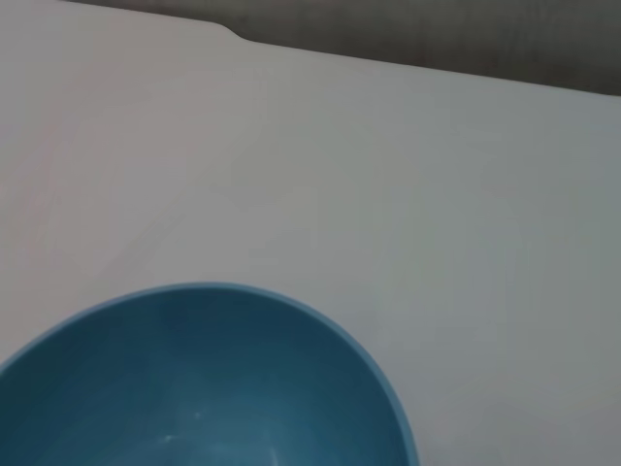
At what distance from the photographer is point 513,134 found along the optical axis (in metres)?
0.411

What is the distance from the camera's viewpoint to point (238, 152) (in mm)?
415

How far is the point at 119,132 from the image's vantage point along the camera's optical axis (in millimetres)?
441

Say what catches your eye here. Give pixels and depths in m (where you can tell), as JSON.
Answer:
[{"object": "bowl", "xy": [204, 388]}, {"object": "table", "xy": [388, 175], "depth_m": 0.387}]

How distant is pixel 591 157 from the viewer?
0.387 meters

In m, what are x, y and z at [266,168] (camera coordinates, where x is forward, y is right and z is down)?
(0.400, -0.035, -0.045)

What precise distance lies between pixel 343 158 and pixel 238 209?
83 millimetres

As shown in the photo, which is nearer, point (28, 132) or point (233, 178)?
point (233, 178)

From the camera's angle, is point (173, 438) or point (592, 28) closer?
point (173, 438)

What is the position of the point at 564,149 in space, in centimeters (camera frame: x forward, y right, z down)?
(39.5, 16.5, -5.6)

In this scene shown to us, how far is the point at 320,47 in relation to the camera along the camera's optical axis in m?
0.549

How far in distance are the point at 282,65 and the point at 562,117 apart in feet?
0.747

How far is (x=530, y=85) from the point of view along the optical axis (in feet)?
1.479

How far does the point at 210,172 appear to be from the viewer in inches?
15.76

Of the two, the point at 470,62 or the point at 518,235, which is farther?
the point at 470,62

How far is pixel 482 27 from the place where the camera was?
474 mm

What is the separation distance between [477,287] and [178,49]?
1.197 feet

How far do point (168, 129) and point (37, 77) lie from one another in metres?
0.159
